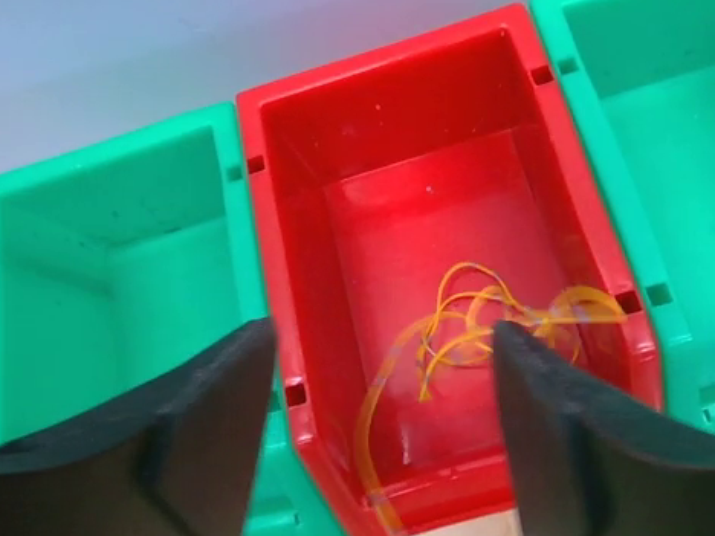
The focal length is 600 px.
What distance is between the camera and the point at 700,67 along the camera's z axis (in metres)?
0.266

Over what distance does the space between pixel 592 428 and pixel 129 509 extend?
5.9cm

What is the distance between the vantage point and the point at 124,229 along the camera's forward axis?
311 millimetres

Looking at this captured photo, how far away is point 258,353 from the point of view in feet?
0.442

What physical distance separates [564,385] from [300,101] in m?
0.178

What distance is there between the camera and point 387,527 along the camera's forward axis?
0.725 ft

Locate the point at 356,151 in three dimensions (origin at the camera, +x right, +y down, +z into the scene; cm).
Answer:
(0.0, -5.5, 28.2)

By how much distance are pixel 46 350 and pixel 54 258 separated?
0.046 m

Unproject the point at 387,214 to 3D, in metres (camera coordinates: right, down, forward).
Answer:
(0.015, -0.026, 0.292)

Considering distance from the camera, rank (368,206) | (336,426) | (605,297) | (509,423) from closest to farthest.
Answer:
(509,423)
(605,297)
(336,426)
(368,206)

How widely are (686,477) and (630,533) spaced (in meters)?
0.016

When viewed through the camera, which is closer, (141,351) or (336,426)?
(336,426)

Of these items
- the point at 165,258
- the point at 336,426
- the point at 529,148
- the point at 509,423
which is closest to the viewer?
the point at 509,423

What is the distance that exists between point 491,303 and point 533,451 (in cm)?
17.0

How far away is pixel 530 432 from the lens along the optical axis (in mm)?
101

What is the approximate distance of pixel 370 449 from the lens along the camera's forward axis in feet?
0.848

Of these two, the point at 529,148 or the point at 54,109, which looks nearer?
the point at 529,148

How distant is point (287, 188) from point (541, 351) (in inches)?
6.05

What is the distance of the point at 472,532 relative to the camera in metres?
0.247

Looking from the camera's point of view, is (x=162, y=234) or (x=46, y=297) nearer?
(x=46, y=297)

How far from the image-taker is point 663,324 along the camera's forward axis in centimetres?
17.8

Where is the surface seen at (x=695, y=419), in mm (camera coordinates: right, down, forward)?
(114, 51, 192)

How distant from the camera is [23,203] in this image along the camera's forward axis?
10.79 inches
